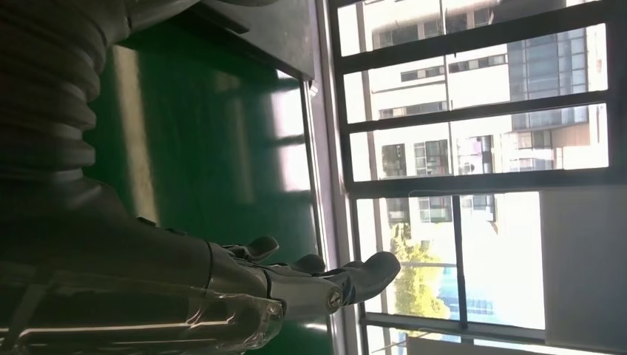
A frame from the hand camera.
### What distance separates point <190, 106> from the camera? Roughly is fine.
around 0.5 m

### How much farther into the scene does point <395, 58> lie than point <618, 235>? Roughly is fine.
around 0.6 m

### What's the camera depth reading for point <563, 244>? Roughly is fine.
around 2.0 m

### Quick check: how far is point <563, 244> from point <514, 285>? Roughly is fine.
around 0.5 m

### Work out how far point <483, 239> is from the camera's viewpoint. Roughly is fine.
around 2.4 m

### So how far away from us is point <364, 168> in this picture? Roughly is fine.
around 2.7 m

